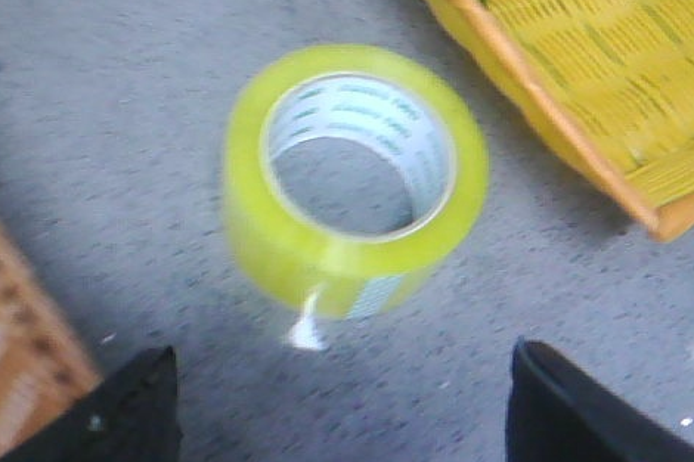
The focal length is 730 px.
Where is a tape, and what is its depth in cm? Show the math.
Position in the image: (362, 95)
Endpoints: (355, 45), (355, 316)
Size in the image = 316 - 45 = 271 px
True size: about 11.7 cm
Distance from the camera = focal length * true size / size in the image = 730 * 11.7 / 271 = 31.5 cm
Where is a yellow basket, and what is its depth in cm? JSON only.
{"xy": [609, 53], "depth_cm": 40.1}
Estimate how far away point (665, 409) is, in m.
0.33
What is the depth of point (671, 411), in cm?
32.5
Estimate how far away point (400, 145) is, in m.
0.34
